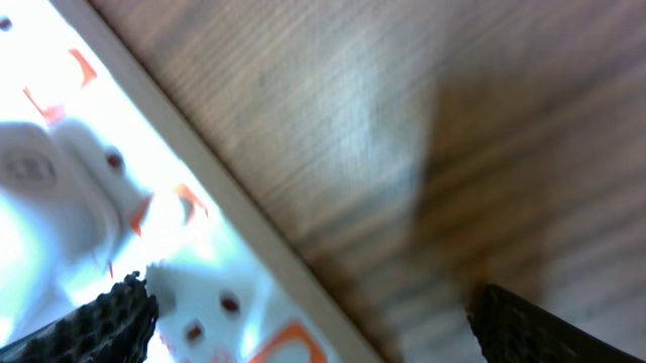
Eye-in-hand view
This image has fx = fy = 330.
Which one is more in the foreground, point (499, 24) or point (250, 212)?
Point (499, 24).
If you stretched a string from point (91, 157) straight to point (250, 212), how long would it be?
5.0 centimeters.
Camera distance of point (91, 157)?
9.8 centimeters.
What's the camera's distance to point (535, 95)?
8.4 centimeters.
